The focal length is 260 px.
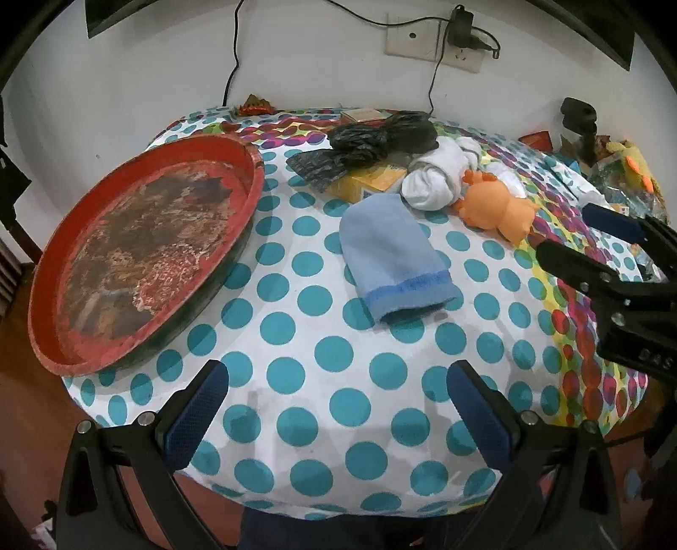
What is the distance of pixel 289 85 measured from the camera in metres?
0.353

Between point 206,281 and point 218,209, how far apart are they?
0.369 feet

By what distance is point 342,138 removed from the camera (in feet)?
0.636

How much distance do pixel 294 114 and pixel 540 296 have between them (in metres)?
0.439

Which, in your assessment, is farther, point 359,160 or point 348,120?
point 348,120

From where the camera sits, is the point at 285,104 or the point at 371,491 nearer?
the point at 371,491

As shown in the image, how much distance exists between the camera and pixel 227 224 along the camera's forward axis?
0.223 meters

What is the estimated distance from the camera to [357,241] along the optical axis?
0.185m

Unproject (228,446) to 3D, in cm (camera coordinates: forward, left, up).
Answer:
(12.7, 6.6, -9.7)

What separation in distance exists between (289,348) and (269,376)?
0.073 ft

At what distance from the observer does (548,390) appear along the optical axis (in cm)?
14.0

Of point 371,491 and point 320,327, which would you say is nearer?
point 371,491

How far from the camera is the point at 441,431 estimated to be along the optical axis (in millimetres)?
134

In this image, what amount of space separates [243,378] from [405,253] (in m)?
0.131

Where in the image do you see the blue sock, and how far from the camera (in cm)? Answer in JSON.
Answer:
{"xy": [394, 262], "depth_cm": 16.5}

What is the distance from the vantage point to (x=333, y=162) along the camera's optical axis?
20.5 centimetres

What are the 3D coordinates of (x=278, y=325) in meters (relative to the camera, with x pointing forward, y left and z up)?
(0.173, 0.040, -0.026)

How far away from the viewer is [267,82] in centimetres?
34.5

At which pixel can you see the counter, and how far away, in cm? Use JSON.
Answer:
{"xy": [322, 381], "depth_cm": 15.3}
